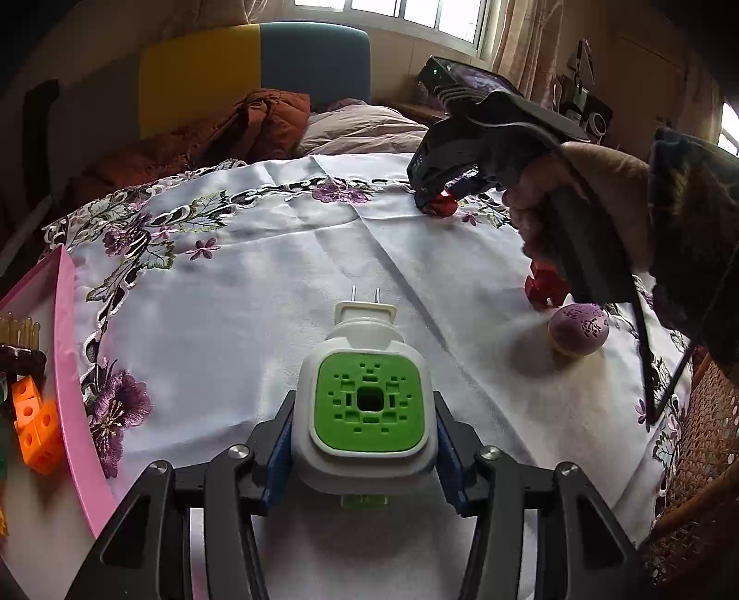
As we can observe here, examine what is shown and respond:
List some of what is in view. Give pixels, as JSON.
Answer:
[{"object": "pink tray", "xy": [69, 369]}]

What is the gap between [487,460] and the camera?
0.229 ft

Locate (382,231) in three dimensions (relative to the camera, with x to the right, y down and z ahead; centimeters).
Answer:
(1.6, -7.8, 23.5)

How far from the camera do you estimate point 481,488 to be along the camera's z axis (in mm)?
64

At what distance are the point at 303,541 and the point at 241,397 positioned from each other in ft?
0.233

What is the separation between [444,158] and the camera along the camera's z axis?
170 mm

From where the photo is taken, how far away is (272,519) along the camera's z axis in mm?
88

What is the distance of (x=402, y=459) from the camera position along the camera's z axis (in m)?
0.080

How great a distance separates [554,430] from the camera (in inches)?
4.98

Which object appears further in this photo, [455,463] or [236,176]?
[236,176]

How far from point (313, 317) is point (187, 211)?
0.634 ft

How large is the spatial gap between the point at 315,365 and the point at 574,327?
0.547 feet

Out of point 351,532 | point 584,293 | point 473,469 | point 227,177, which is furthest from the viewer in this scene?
point 227,177

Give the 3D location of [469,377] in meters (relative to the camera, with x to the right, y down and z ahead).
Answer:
(0.058, 0.031, 0.147)

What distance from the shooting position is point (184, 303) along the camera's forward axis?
0.154m

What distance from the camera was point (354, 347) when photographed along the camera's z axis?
0.104 m

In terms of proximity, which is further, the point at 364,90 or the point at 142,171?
the point at 364,90

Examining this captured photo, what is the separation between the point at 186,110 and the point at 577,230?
0.913 meters
